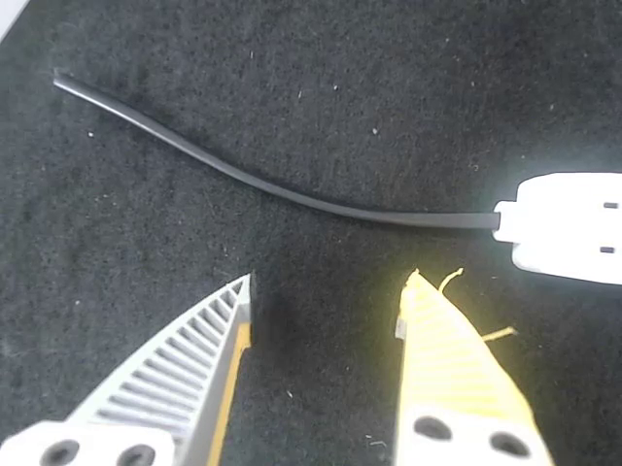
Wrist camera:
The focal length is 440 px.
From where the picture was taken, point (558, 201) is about 119 millimeters away.
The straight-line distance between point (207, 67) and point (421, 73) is 65 millimeters.
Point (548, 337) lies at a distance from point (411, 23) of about 104 millimeters.
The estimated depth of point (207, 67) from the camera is 134 millimeters.
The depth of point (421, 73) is 135 millimeters.
